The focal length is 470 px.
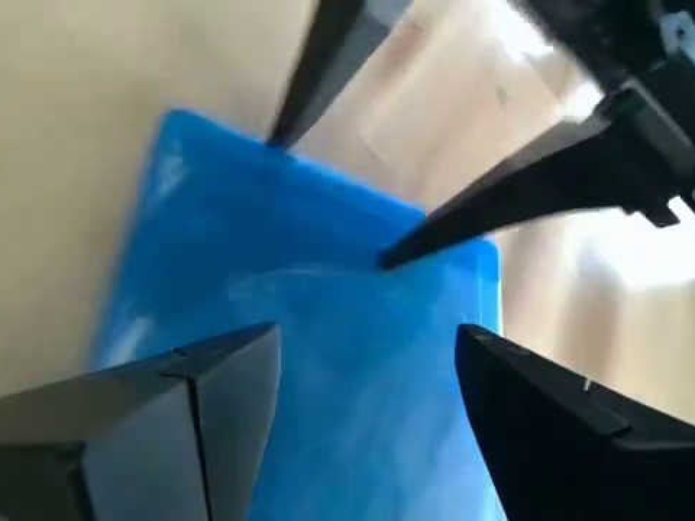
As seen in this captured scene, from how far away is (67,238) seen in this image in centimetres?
11.3

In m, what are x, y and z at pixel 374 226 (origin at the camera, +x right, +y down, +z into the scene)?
(0.010, -0.012, 0.172)

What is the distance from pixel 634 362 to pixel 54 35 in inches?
11.23

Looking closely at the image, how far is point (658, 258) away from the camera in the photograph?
30.2 cm

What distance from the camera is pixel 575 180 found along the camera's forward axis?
0.388ft

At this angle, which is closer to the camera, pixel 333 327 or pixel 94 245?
pixel 94 245

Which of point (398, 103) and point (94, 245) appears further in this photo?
point (398, 103)

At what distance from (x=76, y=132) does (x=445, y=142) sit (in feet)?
0.487

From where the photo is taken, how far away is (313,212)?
0.159 m

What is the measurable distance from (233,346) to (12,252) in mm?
65

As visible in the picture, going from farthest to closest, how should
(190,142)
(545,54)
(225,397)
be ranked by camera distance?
(545,54), (190,142), (225,397)

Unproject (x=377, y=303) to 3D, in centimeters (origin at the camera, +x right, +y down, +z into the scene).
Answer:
(1.0, 1.5, 16.3)

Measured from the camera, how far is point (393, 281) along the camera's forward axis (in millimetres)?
170

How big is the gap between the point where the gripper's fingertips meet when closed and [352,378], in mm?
44

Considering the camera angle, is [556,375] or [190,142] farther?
[190,142]

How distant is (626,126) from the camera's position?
0.107 metres

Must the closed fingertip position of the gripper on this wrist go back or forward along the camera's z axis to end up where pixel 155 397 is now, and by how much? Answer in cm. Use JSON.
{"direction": "back", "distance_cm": 5.7}

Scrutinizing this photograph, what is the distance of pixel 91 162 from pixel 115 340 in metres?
0.048

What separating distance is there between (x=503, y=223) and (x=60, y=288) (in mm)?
115

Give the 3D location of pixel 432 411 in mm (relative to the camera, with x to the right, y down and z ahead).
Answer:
(29, 52, 163)

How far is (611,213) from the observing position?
0.284m

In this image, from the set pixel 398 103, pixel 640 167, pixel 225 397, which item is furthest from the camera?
pixel 398 103

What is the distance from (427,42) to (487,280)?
0.387ft

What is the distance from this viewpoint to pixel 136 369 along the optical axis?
0.066 metres

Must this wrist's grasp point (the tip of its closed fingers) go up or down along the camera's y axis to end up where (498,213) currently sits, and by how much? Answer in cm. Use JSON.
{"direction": "up", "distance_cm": 3.2}

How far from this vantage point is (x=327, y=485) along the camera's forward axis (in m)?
0.134

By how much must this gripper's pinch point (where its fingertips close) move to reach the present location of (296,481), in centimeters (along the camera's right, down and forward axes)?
(-2.0, 4.2, 2.0)
